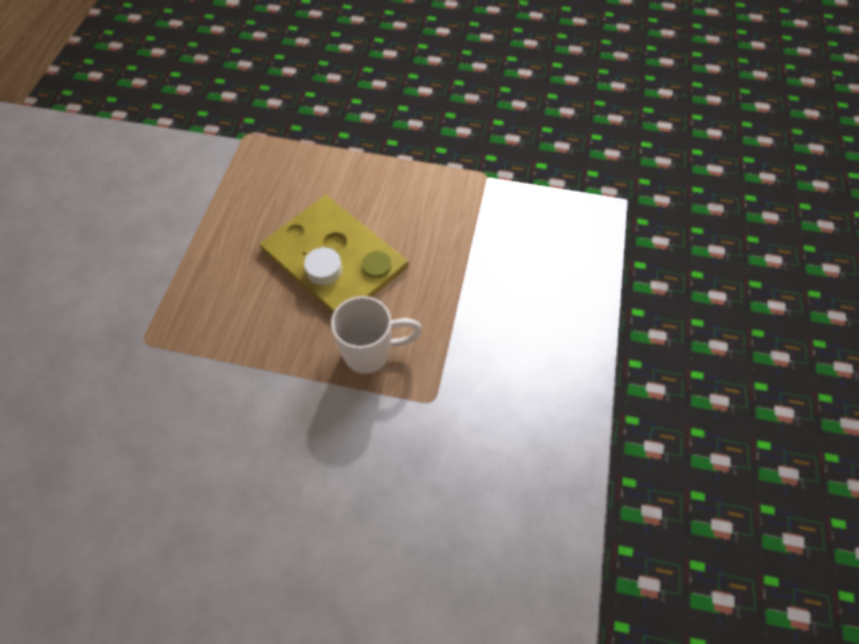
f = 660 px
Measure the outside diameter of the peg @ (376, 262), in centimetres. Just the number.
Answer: 4.2
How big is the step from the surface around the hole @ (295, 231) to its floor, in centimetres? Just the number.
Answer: 0.7
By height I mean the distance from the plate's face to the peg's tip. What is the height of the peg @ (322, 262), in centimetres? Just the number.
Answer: 2.0
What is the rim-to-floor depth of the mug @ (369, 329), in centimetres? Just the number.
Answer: 7.8
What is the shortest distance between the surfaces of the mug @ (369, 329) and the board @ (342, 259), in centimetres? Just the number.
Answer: 2.7
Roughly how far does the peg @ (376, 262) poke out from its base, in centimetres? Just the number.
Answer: 0.8
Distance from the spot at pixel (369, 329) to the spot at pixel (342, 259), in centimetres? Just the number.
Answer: 12.3
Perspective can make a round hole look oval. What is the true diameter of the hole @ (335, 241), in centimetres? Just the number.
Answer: 3.5
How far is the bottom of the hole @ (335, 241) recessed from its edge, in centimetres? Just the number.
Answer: 1.0
